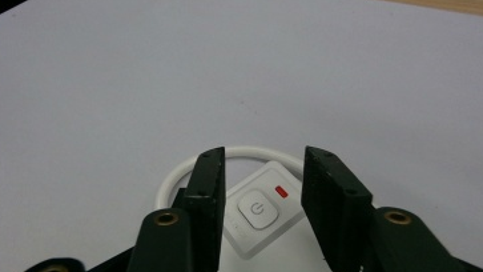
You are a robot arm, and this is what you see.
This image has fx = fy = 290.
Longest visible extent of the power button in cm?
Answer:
2 centimeters
